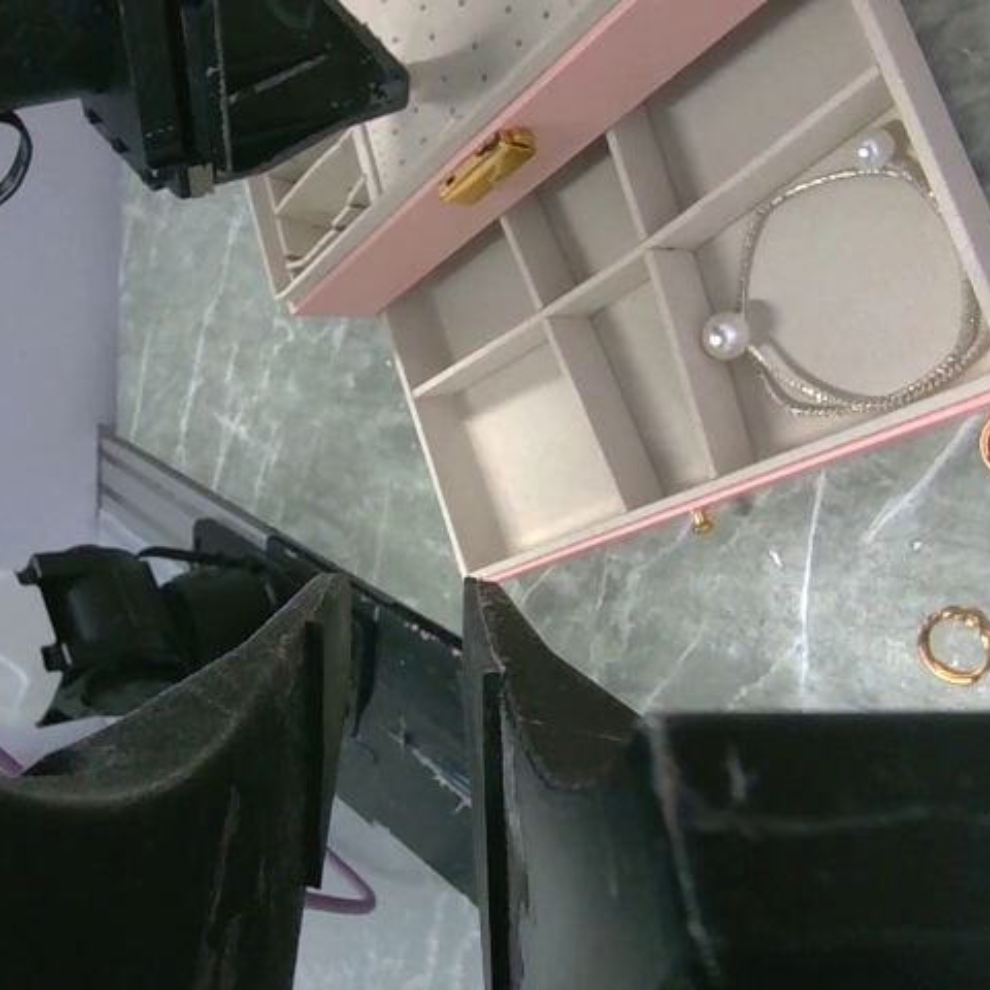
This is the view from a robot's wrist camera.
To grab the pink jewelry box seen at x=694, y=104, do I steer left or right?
Right.
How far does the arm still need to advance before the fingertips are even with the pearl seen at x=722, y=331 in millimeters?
140 millimeters.
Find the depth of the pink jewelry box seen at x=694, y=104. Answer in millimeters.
295 millimeters.
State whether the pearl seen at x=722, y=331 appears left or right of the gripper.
Right.
